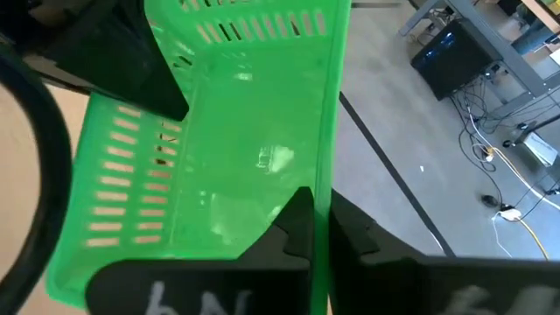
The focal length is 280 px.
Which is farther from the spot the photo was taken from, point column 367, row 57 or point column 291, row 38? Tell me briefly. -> The farther one is point column 367, row 57.
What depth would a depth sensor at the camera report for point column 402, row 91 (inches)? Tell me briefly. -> The depth is 85.7 in.
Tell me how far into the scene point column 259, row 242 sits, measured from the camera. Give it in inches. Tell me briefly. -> Depth: 2.6 in.
